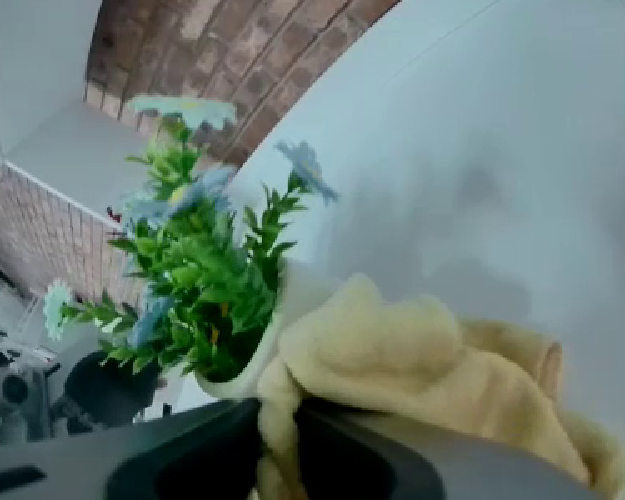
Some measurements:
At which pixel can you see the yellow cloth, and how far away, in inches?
x=435, y=365, 4 inches
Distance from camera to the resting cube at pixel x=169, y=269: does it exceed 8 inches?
I don't see the resting cube anywhere in the frame.
